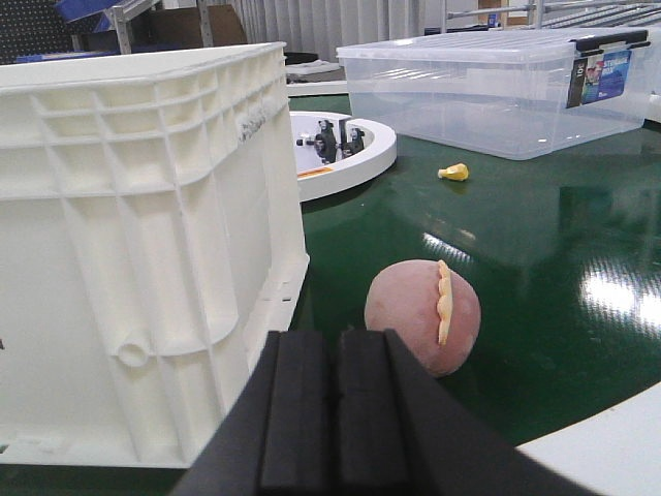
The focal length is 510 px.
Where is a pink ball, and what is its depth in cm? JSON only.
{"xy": [405, 293], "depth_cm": 33.9}
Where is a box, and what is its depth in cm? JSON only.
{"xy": [155, 258], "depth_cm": 25.4}
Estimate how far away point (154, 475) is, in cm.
30.3
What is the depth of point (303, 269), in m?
0.501
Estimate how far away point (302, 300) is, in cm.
47.3
